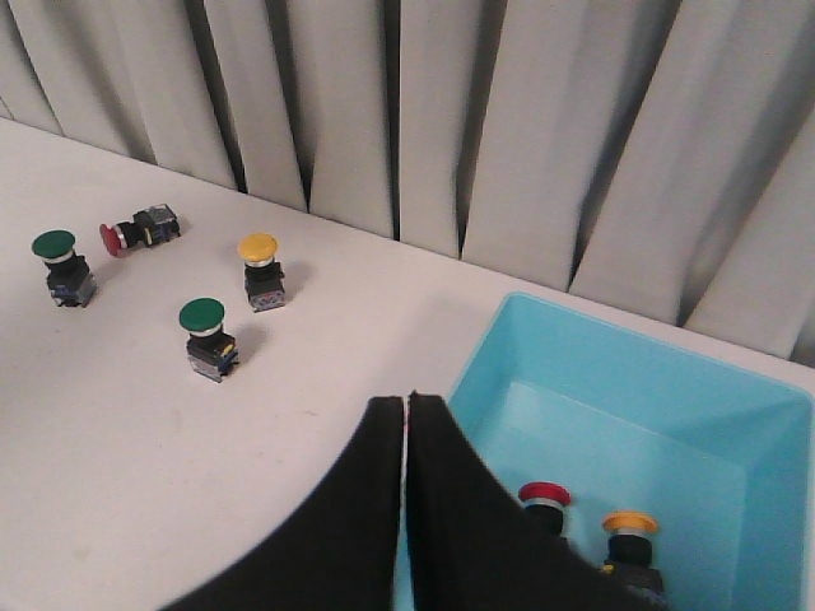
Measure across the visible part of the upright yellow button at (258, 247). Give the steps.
Actual size: about 3.8 cm
Edge pixels: (238, 251), (277, 244)
Size in pixels = sqrt((277 - 238)^2 + (251 - 244)^2) = 40 px
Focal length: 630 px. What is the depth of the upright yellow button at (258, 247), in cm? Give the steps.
Distance = focal length * actual size / size in pixels = 630 * 3.8 / 40 = 59.9 cm
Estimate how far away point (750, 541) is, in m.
0.457
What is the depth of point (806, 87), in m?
0.468
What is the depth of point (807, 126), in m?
0.464
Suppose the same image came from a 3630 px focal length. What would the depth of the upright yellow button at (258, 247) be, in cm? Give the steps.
Distance = focal length * actual size / size in pixels = 3630 * 3.8 / 40 = 344.9 cm
